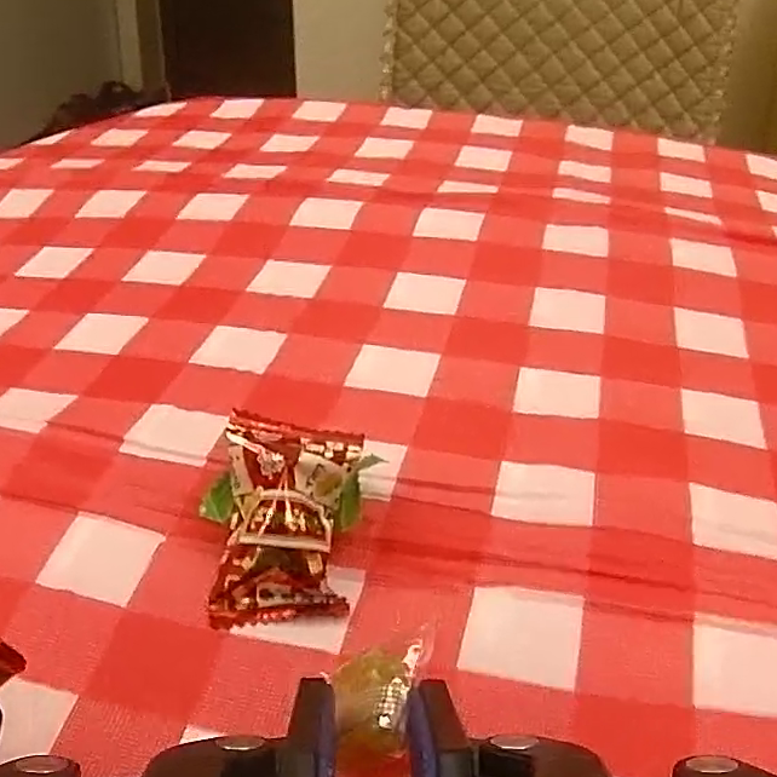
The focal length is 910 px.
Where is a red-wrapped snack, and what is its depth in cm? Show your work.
Position in the image: (288, 475)
Opposite edges: (276, 620), (296, 425)
Span in pixels = sqrt((296 - 276)^2 + (620 - 425)^2) = 196 px
True span: about 4.9 cm
Distance = focal length * true span / span in pixels = 910 * 4.9 / 196 = 22.8 cm
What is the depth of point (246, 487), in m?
0.22
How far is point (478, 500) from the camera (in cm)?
24.8
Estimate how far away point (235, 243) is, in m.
0.38
